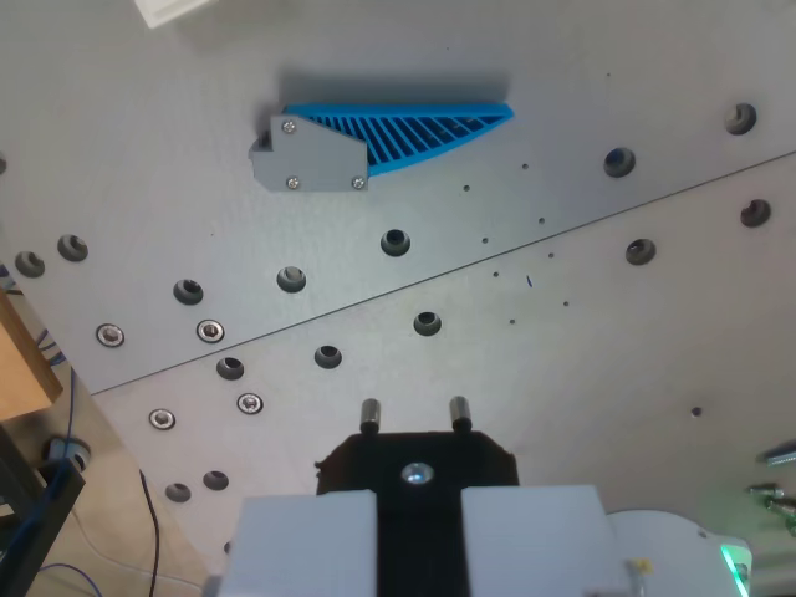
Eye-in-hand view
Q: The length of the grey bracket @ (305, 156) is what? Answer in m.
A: 0.061 m.
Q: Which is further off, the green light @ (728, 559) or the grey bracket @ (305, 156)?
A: The green light.
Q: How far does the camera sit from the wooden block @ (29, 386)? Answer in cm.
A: 51.3 cm.
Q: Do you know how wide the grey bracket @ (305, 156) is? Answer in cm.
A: 3.7 cm.
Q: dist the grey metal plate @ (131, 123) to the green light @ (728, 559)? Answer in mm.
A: 526 mm.
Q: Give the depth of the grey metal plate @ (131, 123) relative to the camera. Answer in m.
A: 0.433 m.
